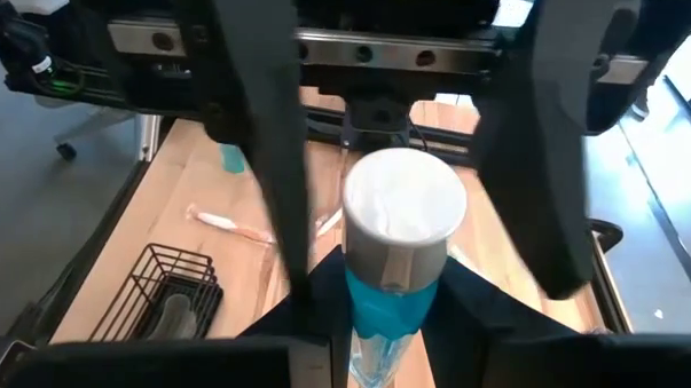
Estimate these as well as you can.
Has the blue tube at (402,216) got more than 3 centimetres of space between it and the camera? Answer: yes
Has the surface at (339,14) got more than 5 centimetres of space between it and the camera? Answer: yes
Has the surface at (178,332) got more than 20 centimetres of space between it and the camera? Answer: yes
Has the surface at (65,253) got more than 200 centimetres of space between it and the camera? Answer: no
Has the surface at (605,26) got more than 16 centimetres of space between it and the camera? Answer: no
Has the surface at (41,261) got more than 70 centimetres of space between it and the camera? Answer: yes
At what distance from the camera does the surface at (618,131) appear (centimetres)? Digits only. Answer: 238.9
